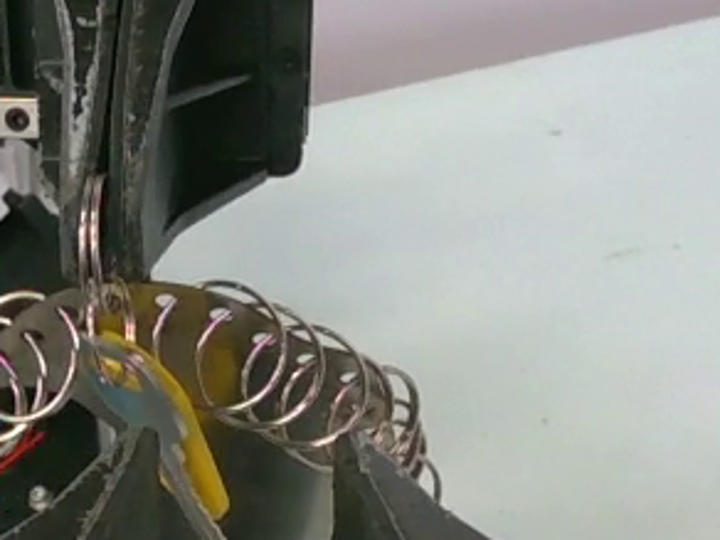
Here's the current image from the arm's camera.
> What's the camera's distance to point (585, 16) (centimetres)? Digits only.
90.1
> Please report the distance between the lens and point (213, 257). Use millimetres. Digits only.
696
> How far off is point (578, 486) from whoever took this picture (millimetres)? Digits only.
539
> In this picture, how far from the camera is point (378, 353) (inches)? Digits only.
24.3
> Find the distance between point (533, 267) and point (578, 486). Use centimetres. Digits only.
17.4
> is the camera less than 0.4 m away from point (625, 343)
No.
